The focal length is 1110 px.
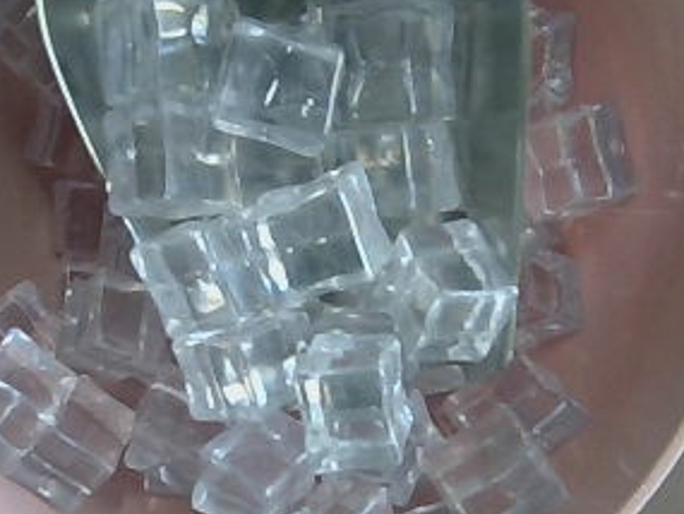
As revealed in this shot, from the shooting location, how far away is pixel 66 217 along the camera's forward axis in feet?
0.982

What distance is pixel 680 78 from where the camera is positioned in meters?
0.255

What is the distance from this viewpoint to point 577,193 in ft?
0.914

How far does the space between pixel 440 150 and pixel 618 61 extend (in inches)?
2.24

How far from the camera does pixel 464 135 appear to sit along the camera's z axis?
9.70 inches

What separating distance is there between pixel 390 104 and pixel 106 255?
8.7cm

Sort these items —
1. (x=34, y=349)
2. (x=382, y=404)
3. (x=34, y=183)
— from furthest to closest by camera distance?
(x=34, y=183), (x=34, y=349), (x=382, y=404)

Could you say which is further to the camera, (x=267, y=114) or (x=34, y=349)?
(x=34, y=349)

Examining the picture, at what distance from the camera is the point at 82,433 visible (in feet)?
0.848

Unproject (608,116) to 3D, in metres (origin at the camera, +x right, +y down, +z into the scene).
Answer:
(0.065, -0.034, 0.281)

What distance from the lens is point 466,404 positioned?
25.8cm

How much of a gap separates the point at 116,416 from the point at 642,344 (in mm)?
126

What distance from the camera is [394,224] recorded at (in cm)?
24.2

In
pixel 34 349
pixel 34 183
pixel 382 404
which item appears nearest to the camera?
pixel 382 404

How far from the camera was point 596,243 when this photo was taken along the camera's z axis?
290 millimetres

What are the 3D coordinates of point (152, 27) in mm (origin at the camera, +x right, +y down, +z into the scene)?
(-40, -49, 238)

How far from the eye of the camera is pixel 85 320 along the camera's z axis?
0.264 m

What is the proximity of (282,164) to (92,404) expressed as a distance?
7.6 centimetres

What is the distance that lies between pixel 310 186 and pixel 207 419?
2.25 inches

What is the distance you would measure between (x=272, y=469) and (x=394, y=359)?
3.7 centimetres

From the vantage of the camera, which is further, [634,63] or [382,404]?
[634,63]

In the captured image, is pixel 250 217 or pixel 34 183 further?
pixel 34 183

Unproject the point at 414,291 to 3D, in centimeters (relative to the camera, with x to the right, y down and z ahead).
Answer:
(1.5, 0.8, 23.9)
